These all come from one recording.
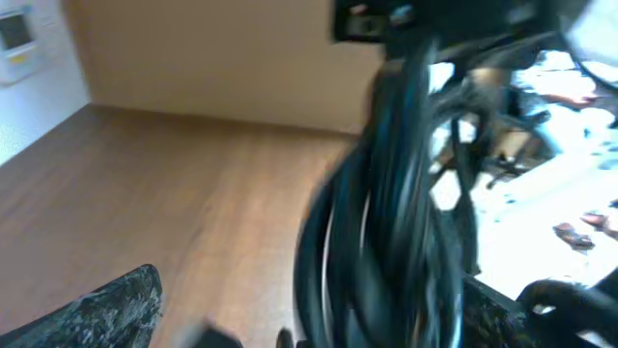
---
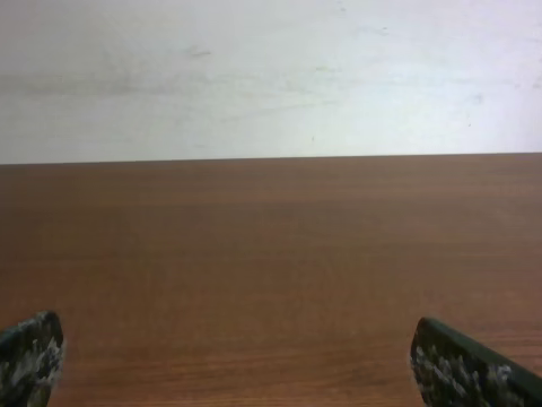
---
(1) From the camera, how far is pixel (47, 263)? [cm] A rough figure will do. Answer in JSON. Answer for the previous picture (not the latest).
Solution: {"value_cm": 46}
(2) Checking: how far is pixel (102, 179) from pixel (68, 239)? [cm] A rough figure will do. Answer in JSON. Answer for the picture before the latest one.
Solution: {"value_cm": 16}
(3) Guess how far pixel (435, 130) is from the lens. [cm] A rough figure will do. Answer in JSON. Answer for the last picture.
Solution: {"value_cm": 64}
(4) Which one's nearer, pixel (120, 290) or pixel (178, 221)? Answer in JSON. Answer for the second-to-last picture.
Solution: {"value": "pixel (120, 290)"}
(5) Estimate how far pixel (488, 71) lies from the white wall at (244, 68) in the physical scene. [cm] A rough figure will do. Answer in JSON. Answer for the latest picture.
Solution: {"value_cm": 38}
